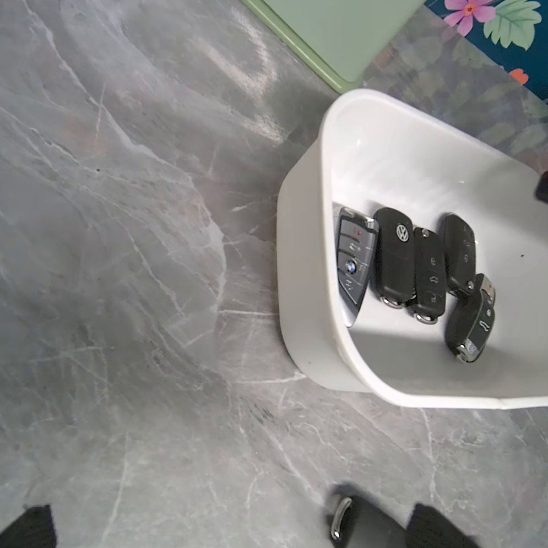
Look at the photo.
Question: Say how the jaws should travel, in their own frame, to arrive at the car key @ (393,264). (in centimeters)
Answer: Approximately 10.8 centimetres right, 0.2 centimetres up and 18.3 centimetres forward.

